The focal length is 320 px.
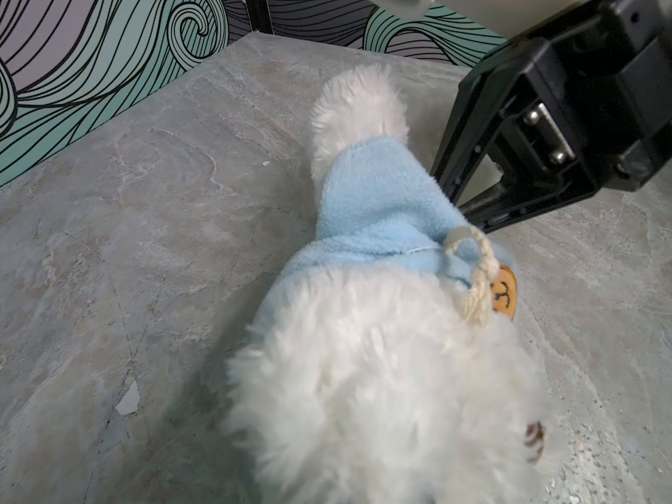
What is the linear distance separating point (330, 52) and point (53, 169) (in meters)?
0.419

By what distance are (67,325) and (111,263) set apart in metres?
0.058

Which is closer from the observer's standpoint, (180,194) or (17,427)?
(17,427)

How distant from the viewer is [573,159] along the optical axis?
12.5 centimetres

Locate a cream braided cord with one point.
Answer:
[479,297]

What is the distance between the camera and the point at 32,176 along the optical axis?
410 millimetres

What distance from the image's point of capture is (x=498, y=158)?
0.499 ft

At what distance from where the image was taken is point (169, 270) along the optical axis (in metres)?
0.303

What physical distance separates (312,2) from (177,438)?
2.248ft

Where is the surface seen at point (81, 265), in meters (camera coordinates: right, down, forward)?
(-0.225, 0.011, 0.317)

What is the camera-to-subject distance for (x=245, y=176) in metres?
0.373

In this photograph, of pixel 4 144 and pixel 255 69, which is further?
pixel 255 69

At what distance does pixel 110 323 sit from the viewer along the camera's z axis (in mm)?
276

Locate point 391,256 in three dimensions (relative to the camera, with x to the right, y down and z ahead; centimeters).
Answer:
(2.0, 0.1, 11.1)

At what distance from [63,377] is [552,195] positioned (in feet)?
1.084

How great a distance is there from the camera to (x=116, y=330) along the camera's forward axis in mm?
272

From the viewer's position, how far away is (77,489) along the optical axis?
0.685 ft

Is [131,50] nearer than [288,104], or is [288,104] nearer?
[288,104]
